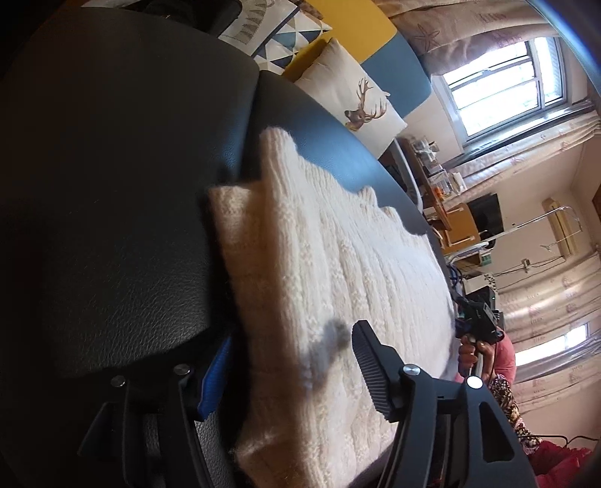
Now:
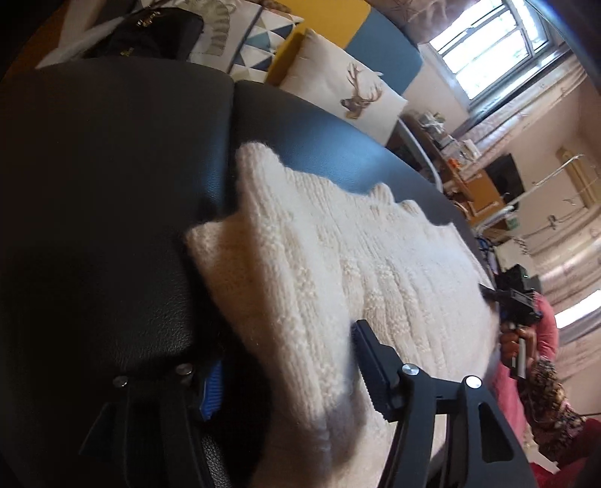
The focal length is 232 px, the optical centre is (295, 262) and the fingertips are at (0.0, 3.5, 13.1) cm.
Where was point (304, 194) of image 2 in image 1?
[311, 182]
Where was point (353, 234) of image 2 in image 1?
[347, 223]
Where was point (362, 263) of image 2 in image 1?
[355, 246]
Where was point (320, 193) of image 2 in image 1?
[323, 184]
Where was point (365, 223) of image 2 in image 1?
[355, 216]
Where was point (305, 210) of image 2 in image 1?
[312, 196]
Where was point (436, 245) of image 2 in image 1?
[410, 249]
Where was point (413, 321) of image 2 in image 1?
[392, 302]
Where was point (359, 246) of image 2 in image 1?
[352, 233]
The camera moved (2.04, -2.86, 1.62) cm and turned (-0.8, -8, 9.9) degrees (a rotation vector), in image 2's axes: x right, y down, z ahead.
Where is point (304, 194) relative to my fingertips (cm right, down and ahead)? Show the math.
In image 1: (311, 182)
Lens distortion: too large to triangulate
Depth ≈ 15.4 cm
Right of the camera = (x - centre x) * depth / focal length = (304 - 295) * 15.4 / 232 = 0.6 cm
Down from the camera = (y - centre y) * depth / focal length = (194 - 262) * 15.4 / 232 = -4.5 cm
Offset = (right, down, depth) - fingertips = (0.6, -4.5, 15.4) - (0.0, 3.5, 13.1) = (0.6, -8.0, 2.3) cm
Between the fingers? no
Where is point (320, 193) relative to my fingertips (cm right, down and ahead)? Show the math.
In image 1: (323, 184)
Lens distortion: too large to triangulate
Depth ≈ 16.6 cm
Right of the camera ≈ 1.8 cm
Down from the camera ≈ -5.1 cm
Offset = (right, down, depth) - fingertips = (1.8, -5.1, 16.6) - (0.0, 3.5, 13.1) = (1.8, -8.6, 3.5) cm
Between the fingers? no
